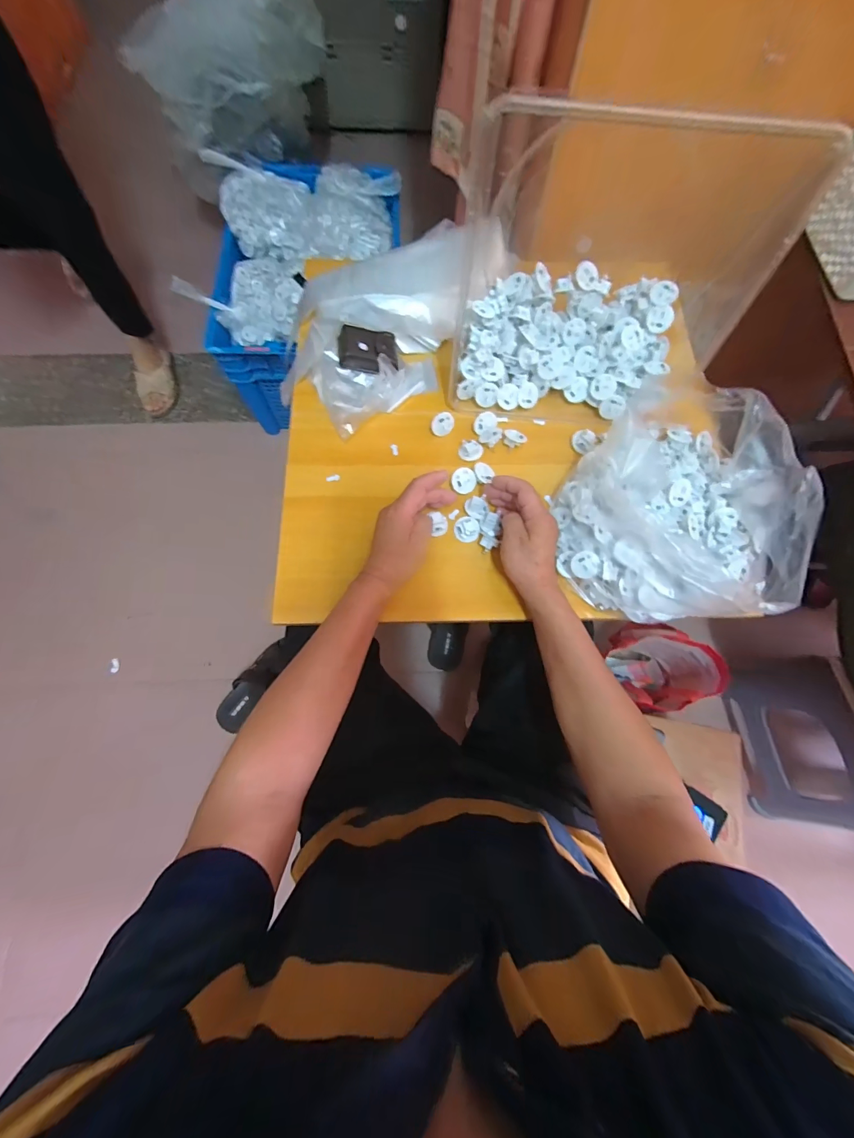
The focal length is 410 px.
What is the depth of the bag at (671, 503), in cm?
48.1
